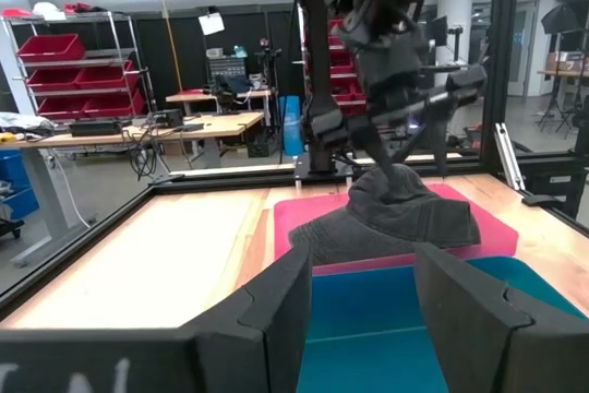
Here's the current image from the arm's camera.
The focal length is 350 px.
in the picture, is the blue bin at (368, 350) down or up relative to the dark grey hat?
down

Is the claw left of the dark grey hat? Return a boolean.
true

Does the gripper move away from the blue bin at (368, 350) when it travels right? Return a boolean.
false

